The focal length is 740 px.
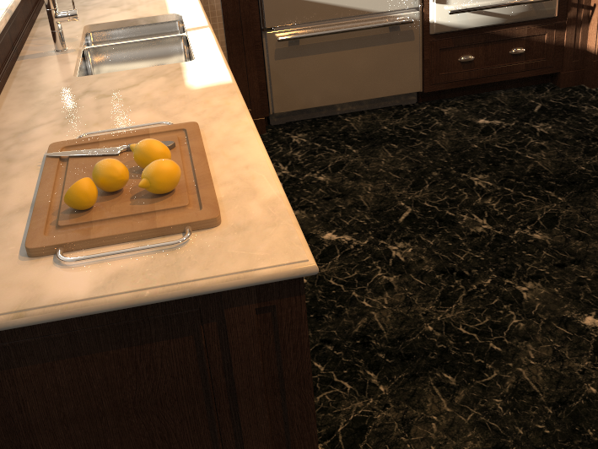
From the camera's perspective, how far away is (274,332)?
142cm

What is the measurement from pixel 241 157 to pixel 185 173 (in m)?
0.15

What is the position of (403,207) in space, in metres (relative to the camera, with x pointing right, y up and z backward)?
(0.47, 0.08, -3.37)

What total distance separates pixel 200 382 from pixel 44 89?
132 centimetres

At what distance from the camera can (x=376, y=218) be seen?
3.30 m

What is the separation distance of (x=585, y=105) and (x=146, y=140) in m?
3.29

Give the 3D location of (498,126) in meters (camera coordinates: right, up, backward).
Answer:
(1.09, 0.54, -4.09)

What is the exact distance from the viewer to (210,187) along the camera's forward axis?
5.18ft

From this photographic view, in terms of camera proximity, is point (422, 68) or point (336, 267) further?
point (422, 68)

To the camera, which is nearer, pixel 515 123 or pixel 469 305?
pixel 469 305

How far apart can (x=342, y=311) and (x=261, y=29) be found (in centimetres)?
191

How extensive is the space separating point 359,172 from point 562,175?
3.12 ft

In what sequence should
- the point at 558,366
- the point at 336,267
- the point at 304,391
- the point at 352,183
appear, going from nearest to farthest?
the point at 304,391
the point at 558,366
the point at 336,267
the point at 352,183

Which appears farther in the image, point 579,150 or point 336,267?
point 579,150

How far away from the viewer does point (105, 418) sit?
145 cm

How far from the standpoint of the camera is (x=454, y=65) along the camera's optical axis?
4.33 m

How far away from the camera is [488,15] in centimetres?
419

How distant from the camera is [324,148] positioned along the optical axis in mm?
4011

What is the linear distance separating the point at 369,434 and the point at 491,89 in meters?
2.92

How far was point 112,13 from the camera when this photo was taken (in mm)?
3230

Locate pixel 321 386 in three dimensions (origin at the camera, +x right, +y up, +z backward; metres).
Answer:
(0.07, -0.51, -2.40)

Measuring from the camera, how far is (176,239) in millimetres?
1443

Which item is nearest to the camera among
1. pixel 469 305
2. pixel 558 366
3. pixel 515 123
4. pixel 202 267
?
pixel 202 267
